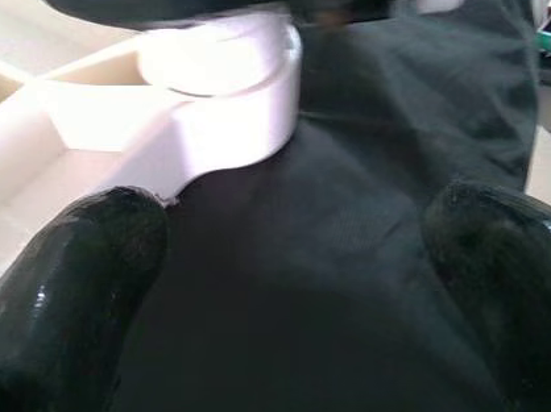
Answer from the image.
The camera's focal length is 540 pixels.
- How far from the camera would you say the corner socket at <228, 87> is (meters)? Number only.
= 0.154
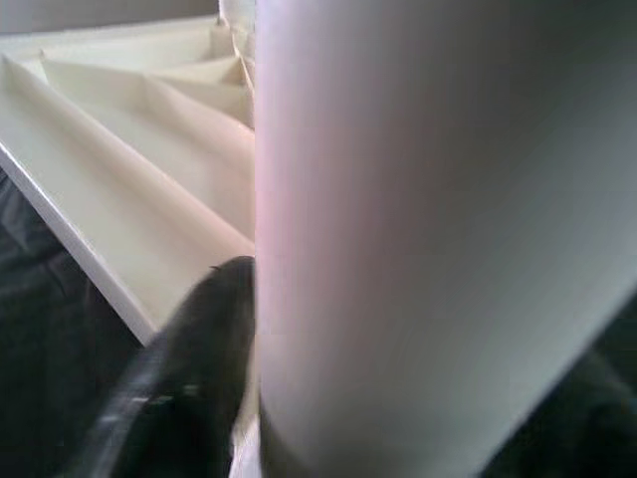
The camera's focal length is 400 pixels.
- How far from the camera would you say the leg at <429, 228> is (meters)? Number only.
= 0.051
